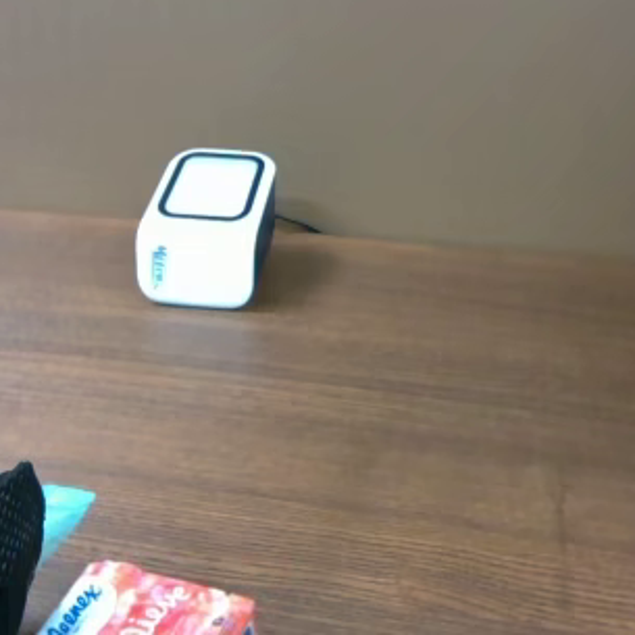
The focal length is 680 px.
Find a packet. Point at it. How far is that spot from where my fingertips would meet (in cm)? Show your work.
Where the fingertips would meet: at (367, 505), depth ≈ 9.5 cm
Packet: at (121, 600), depth ≈ 25.5 cm
Ahead = object depth − fingertip depth = 25.5 − 9.5 = 16.0 cm
Right of the fingertips ≈ -9.4 cm
Down from the fingertips ≈ 9.6 cm
Total distance = √(ahead² + right² + down²) = √(16.0² + (-9.4)² + 9.6²) = 20.9 cm
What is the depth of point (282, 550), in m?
0.314
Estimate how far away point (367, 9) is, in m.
0.549
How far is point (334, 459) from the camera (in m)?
0.370
